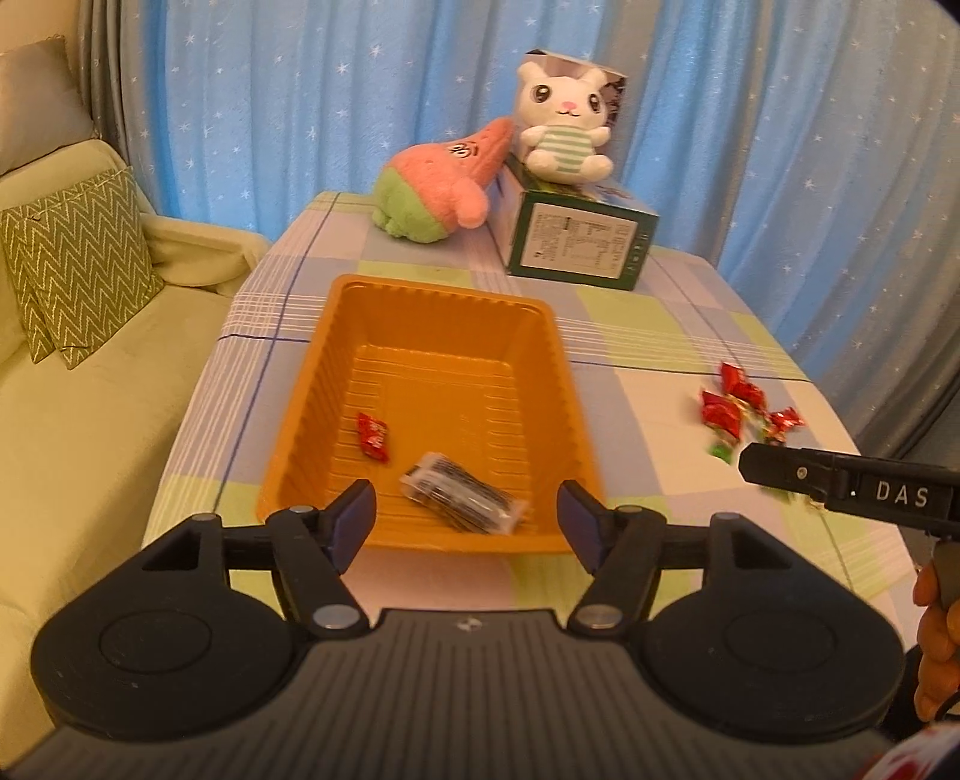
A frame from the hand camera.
Give me the width of the orange tray, please. Measure in mm. No need to be exact. Leave out the unit.
Answer: 216
Which is closer: the zigzag cushion at (108, 272), the red candy at (371, 431)?
Answer: red candy
Which object lies further away from the lens, the orange tray or the green box?
Answer: green box
Give me the range from the camera to the white bunny plush. Measure in mm. No need to be exact. Leave out the unit.
Answer: 510
The white bunny plush at (564, 112) from the orange tray at (465, 375), distance (mm)? No need to be exact. Leave out the unit.
Answer: 380
